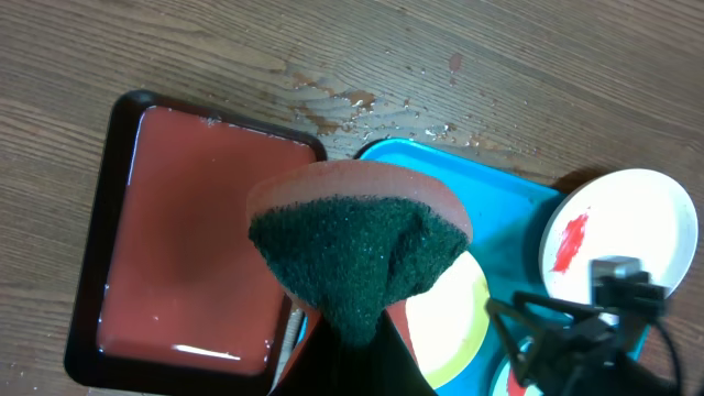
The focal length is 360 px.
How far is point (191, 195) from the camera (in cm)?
35.0
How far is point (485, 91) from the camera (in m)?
0.388
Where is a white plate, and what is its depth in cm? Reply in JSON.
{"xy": [631, 213], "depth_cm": 41.1}
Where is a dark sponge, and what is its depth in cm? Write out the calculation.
Location: (358, 251)
Opposite edges: (299, 297), (394, 198)
Apparent span = √((394 - 299)² + (297 - 198)²) = 137 px
Real span ≈ 3.1 cm
Distance = focal length × real span / apparent span = 360 × 3.1 / 137 = 8.1 cm
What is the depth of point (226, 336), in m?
0.371
